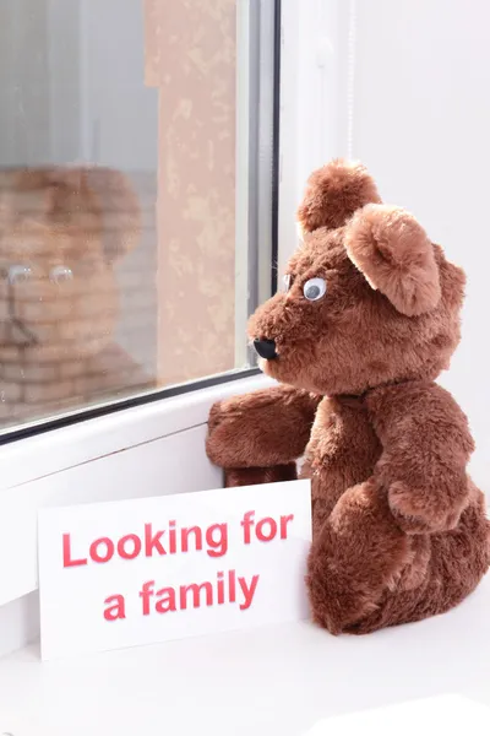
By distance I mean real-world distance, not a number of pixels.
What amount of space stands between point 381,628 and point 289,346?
0.28m

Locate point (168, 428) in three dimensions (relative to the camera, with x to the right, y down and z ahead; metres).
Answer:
(-0.08, 0.06, 1.01)

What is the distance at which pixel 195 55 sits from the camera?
3.73 feet

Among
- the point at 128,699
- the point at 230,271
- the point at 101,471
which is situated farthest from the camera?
the point at 230,271

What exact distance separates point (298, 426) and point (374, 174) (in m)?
0.41

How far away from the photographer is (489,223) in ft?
4.01

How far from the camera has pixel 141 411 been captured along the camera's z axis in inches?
39.1

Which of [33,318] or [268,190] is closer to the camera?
[33,318]

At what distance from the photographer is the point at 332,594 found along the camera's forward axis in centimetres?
88

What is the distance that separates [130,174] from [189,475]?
33 centimetres

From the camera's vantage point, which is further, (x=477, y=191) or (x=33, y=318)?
(x=477, y=191)

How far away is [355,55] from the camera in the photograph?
123 cm

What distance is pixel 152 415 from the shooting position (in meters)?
0.99

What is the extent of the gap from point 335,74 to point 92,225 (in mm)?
416

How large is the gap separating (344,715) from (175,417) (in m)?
0.37

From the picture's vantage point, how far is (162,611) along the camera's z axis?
2.92 feet

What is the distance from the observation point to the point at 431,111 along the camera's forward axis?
1.23 m

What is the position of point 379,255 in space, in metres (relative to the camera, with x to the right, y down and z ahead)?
(0.12, -0.10, 0.84)

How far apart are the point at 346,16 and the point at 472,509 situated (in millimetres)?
652

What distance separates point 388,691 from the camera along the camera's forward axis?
801 mm

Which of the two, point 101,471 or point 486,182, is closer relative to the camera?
point 101,471

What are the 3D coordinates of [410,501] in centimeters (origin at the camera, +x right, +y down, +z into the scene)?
(14, 11, 82)

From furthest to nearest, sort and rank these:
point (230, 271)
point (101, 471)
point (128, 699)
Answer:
point (230, 271) > point (101, 471) > point (128, 699)
